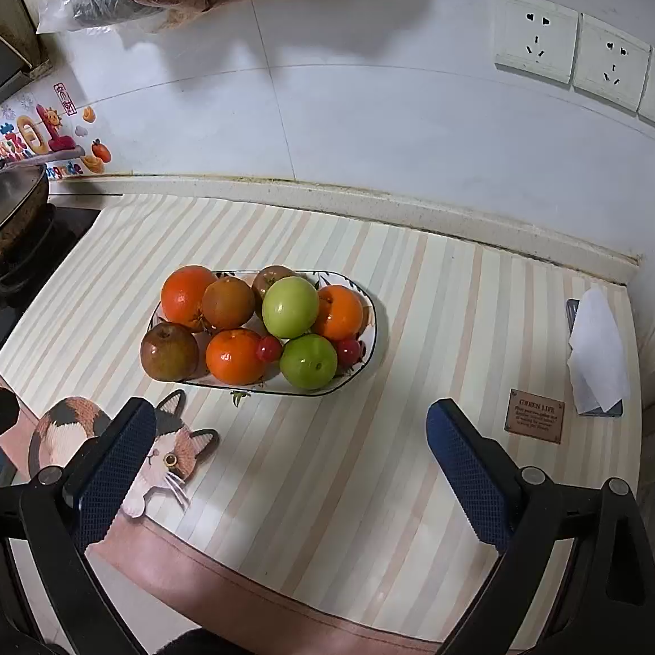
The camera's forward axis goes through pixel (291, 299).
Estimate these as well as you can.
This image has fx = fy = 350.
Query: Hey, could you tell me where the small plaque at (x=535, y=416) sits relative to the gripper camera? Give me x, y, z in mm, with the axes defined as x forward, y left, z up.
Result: (288, -259, -118)
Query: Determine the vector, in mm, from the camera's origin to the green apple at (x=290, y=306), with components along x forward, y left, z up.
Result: (314, 0, -2)
